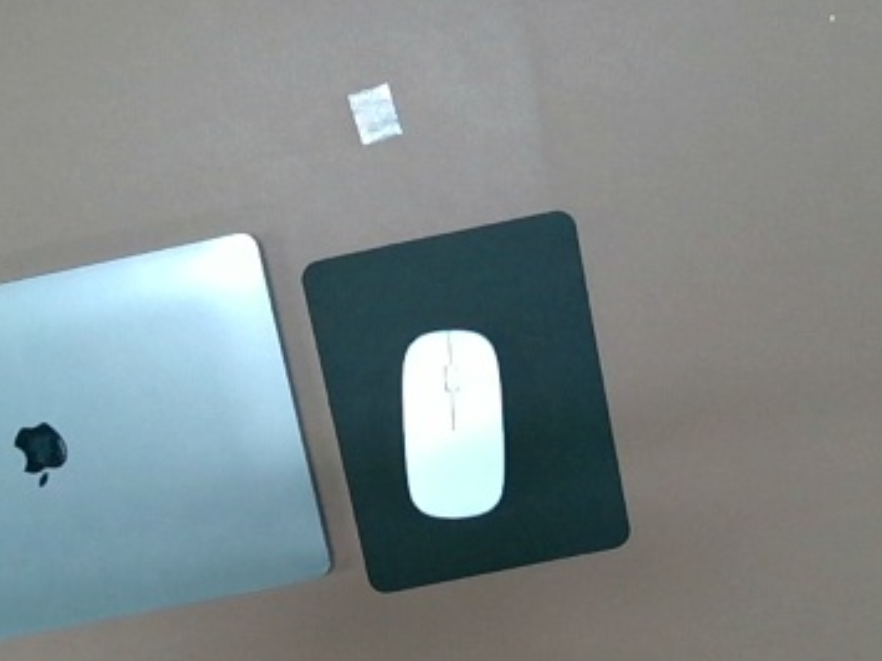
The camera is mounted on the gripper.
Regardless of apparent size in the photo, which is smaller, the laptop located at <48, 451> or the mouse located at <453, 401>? The mouse.
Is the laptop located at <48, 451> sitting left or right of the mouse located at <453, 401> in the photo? Left.
